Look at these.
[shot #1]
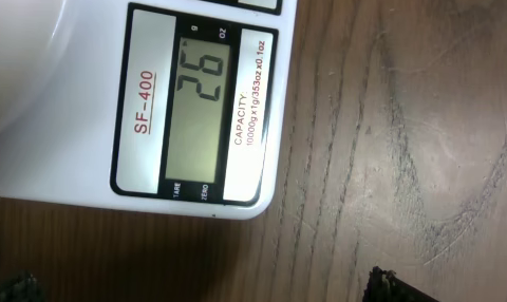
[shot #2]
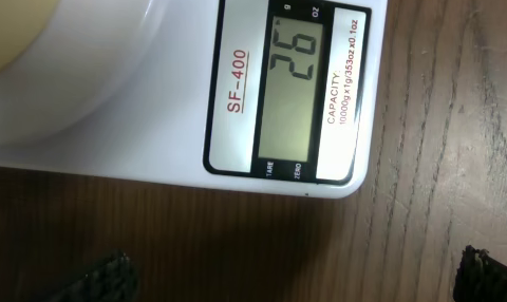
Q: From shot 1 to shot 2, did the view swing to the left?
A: yes
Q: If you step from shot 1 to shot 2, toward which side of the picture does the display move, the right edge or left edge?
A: right edge
